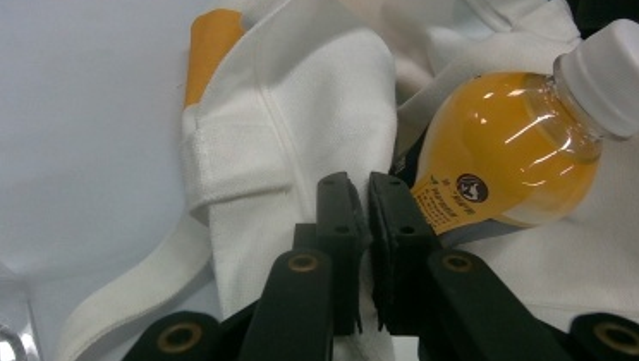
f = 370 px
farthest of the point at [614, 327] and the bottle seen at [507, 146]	the bottle seen at [507, 146]
